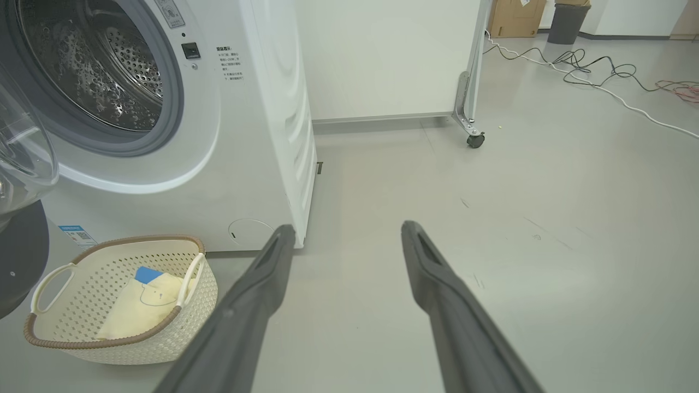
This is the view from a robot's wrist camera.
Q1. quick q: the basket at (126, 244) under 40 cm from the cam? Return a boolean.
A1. False

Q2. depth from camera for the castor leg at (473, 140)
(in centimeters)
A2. Around 98.7 cm.

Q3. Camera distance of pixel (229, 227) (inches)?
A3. Looks like 23.7 in.

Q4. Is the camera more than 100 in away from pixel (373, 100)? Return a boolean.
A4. False

